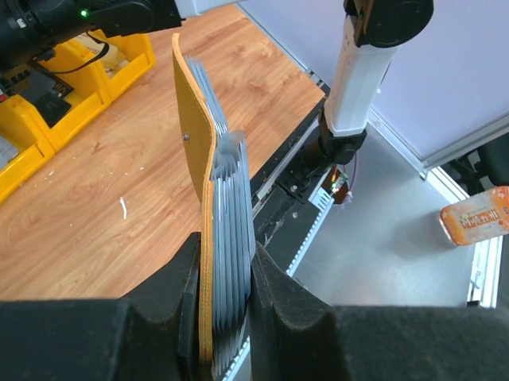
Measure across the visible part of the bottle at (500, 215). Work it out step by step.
Physical size: about 9.6 cm
Edges: (491, 188), (506, 233)
Size in the image = sqrt((506 - 491)^2 + (233 - 188)^2) = 47 px
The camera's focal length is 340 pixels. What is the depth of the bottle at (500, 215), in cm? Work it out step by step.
Distance from the camera = focal length * physical size / size in the image = 340 * 9.6 / 47 = 69.4 cm
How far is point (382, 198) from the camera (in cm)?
75.2
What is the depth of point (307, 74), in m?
0.846
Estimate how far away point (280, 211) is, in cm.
60.8
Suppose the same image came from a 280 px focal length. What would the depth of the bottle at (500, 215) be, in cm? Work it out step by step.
Distance from the camera = focal length * physical size / size in the image = 280 * 9.6 / 47 = 57.2 cm
